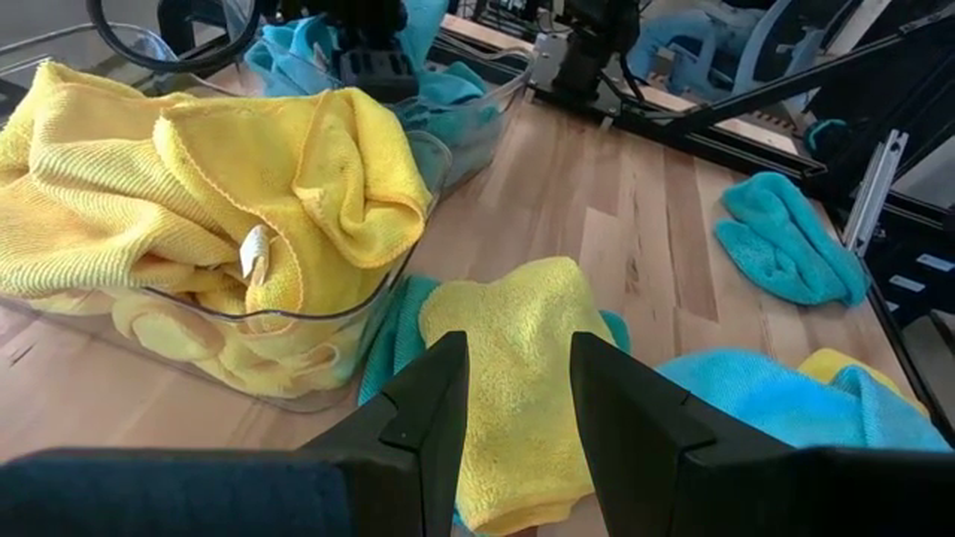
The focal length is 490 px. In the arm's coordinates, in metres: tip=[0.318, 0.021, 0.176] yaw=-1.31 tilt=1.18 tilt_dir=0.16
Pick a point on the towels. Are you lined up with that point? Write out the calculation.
Towels: at (181, 196)
Going straight down, the gripper lands: below the image
Gap right in the image: about -0.134 m
Gap up in the image: about 0.117 m
Image right, in the arm's axes = (cos(yaw), sin(yaw)) = (cos(-1.31), sin(-1.31)) = (0.258, -0.966)
Image up, in the arm's axes = (-sin(yaw), cos(yaw)) = (0.966, 0.258)
Move = gap right * image right + gap up * image up = -0.134 * (0.258, -0.966) + 0.117 * (0.966, 0.258) = (0.078, 0.160) m
Target = tip + move = (0.318, 0.021) + (0.078, 0.160) = (0.396, 0.181) m
Length of the move = sqrt(0.078^2 + 0.160^2) = 0.178 m
Lined up (within 0.02 m)? 0.178 >= 0.02, so no
